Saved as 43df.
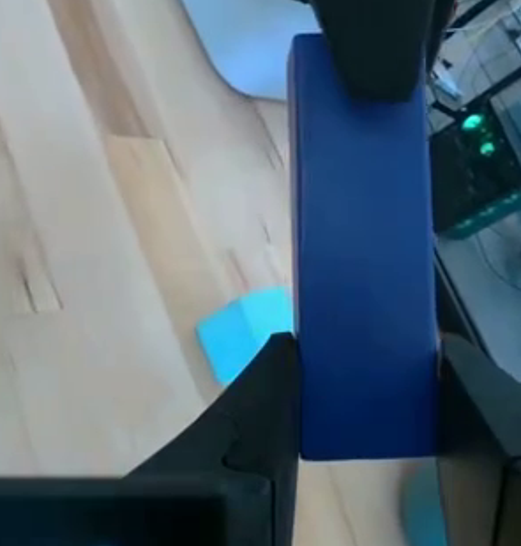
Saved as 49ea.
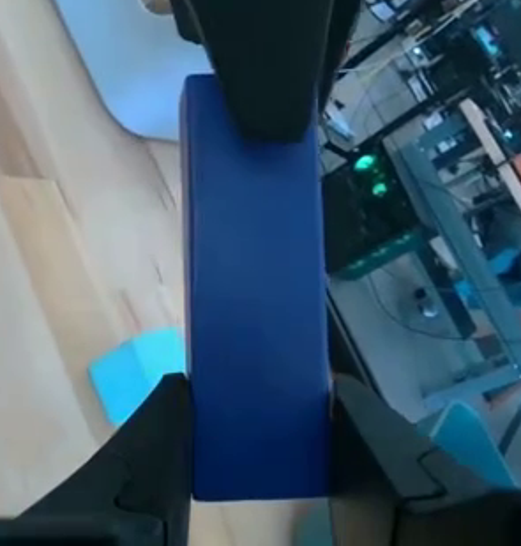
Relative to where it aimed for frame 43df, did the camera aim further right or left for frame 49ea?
right

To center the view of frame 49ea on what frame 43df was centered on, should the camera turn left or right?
left

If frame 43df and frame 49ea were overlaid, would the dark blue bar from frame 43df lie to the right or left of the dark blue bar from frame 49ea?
right

